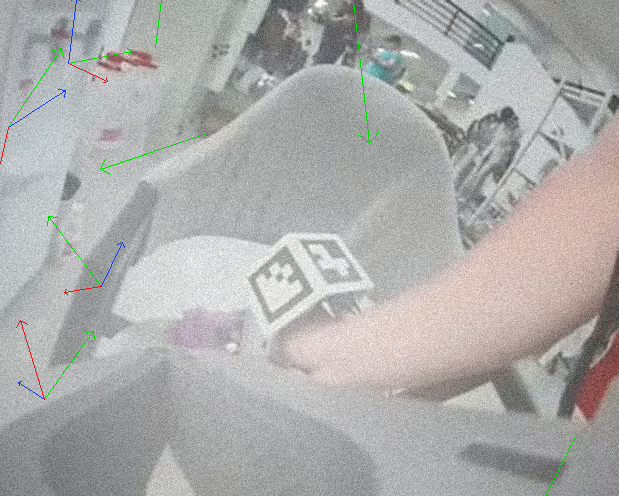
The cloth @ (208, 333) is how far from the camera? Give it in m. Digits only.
0.357
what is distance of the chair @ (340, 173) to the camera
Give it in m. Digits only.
0.480
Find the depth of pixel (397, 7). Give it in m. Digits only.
4.163
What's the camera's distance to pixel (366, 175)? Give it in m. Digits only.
0.490
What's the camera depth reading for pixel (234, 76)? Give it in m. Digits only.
2.593
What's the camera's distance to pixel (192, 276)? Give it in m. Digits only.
1.117
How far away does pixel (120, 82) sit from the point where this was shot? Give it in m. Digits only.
0.960
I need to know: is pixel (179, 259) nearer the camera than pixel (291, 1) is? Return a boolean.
True
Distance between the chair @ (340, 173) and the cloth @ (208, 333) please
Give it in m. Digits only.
0.279
